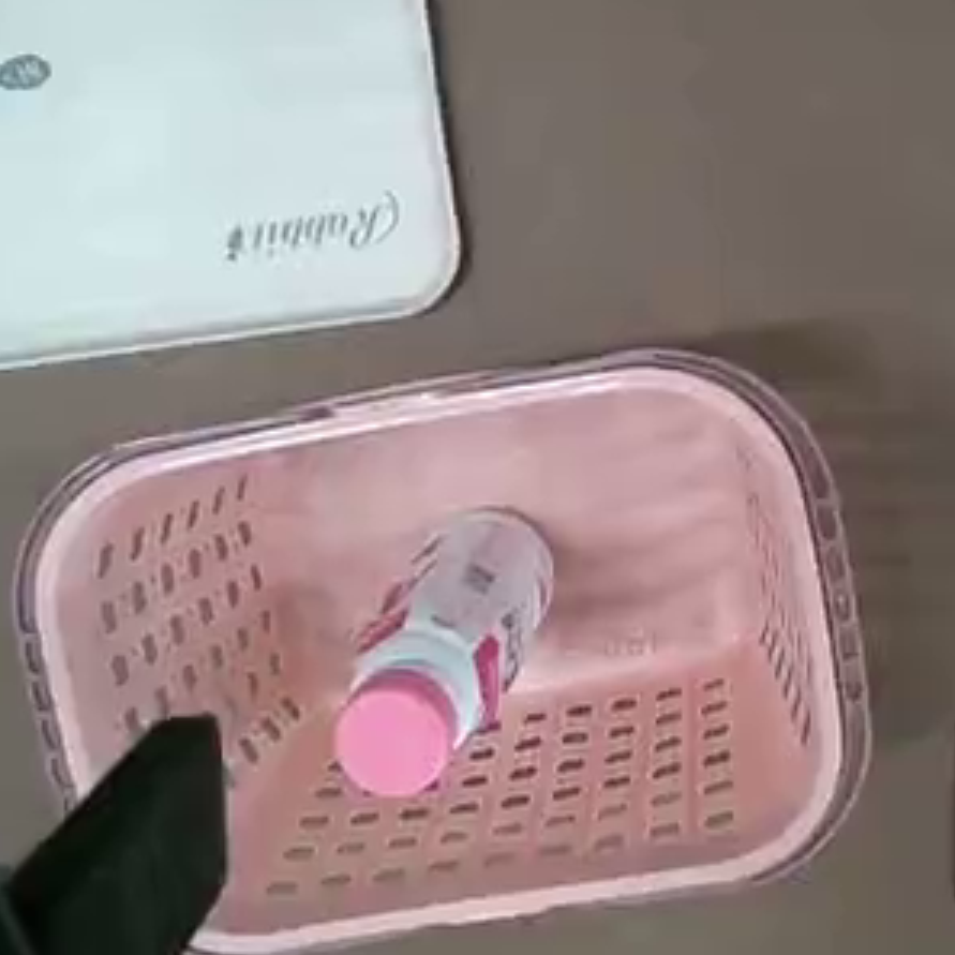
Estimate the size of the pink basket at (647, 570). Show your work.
True span ~ 29.7 cm
Opposite edges: (39, 718), (850, 594)
Apparent span = sqrt((850 - 39)**2 + (718 - 594)**2) = 820 px
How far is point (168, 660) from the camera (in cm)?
51.8
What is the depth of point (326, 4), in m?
0.59
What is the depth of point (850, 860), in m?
0.63
